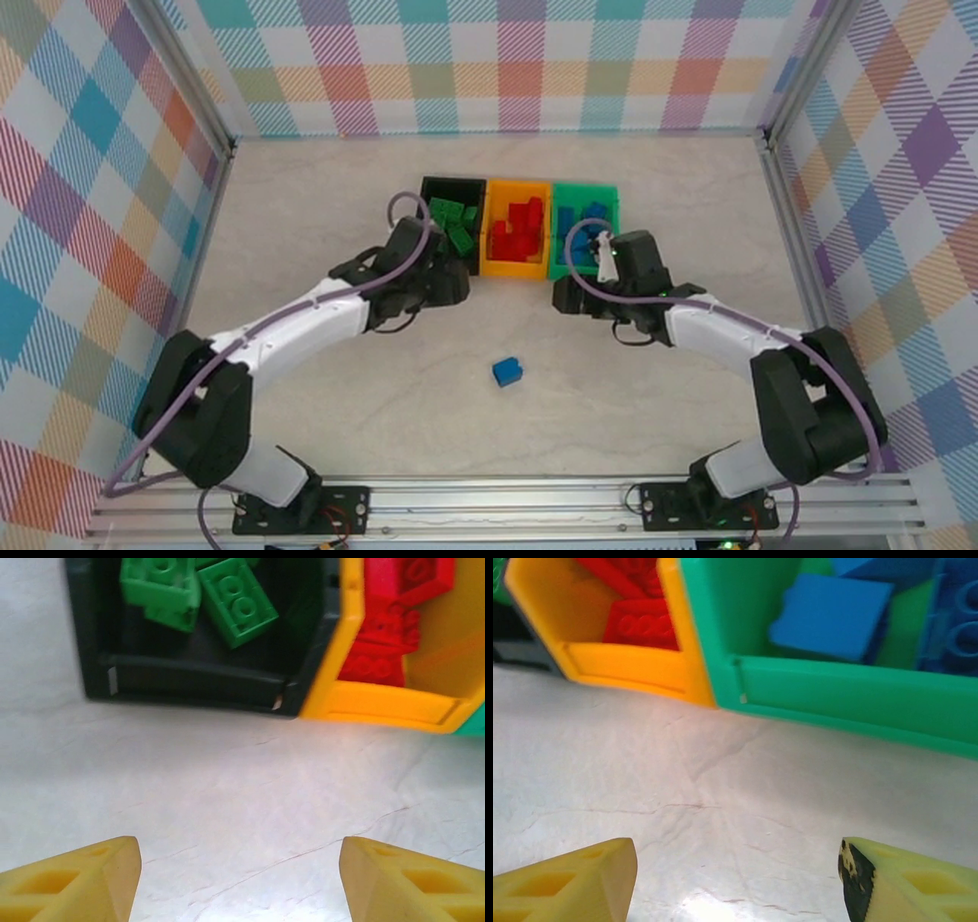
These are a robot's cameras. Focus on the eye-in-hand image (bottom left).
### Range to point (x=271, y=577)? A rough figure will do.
21 cm

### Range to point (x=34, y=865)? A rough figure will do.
7 cm

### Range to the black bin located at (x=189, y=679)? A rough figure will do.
16 cm

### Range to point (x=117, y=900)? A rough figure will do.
8 cm

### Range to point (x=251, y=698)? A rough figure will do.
17 cm

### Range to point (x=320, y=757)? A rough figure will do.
22 cm

